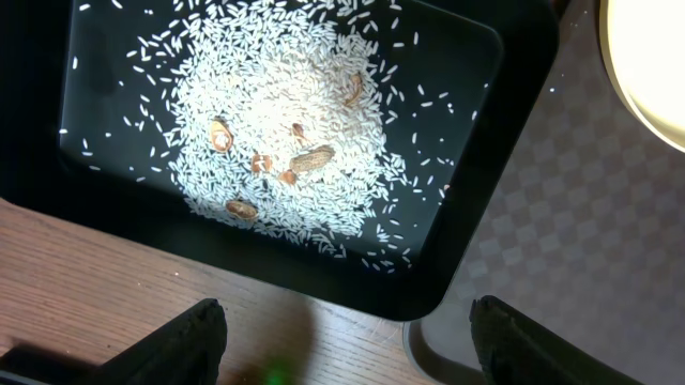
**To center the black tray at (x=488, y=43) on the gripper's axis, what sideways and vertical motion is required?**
Move the gripper 8 centimetres right and 6 centimetres up.

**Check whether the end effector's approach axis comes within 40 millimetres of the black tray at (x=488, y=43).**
No

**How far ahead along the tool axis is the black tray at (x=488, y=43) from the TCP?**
The black tray at (x=488, y=43): 15 centimetres.

